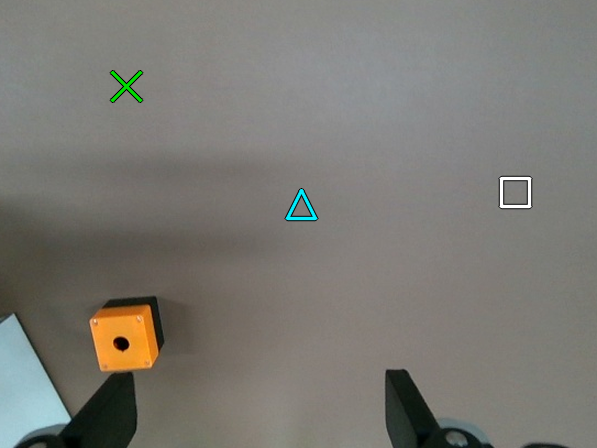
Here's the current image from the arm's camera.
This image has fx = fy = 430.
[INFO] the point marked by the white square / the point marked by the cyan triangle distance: 29.0 centimetres
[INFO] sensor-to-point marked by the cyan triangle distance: 57.9 centimetres
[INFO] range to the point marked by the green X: 53.5 centimetres
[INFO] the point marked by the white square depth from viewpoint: 58.1 centimetres
